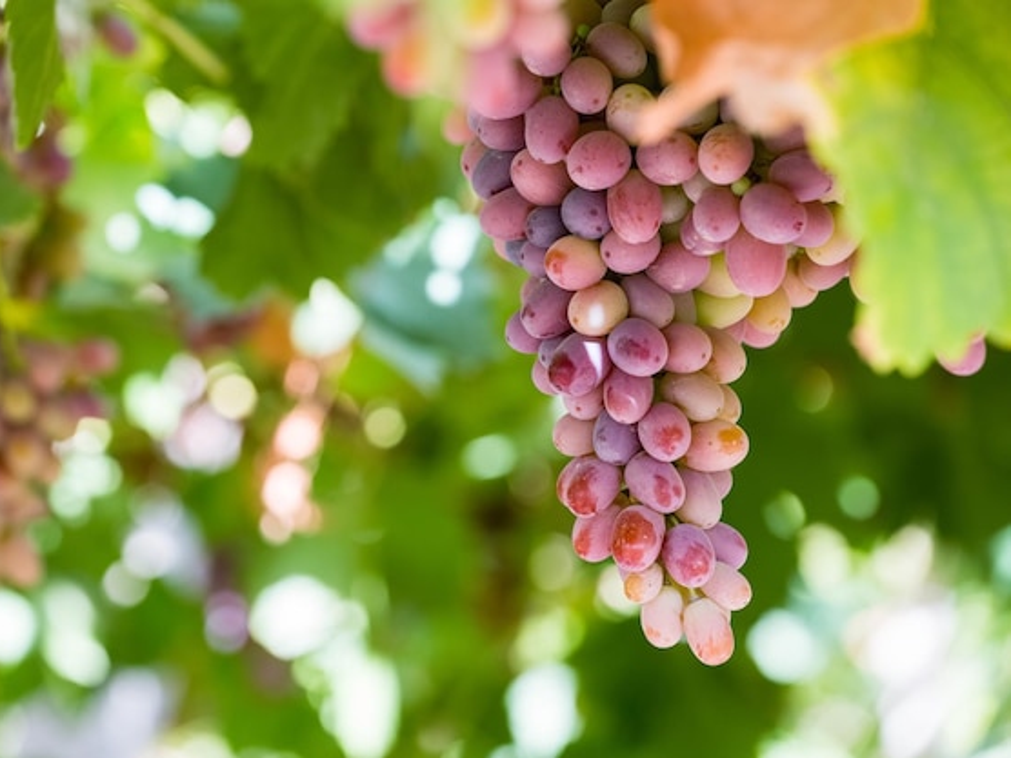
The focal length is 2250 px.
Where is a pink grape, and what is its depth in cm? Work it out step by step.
Pixel: (708, 631)
Opposite edges: (695, 600), (720, 662)
Size in the image = sqrt((720 - 695)^2 + (662 - 600)^2) = 67 px
Physical size: about 2.0 cm
Depth = focal length * physical size / size in the image = 2250 * 2.0 / 67 = 67.2 cm
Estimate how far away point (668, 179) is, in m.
0.689
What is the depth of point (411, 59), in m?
0.559
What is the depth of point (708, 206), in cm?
68.9
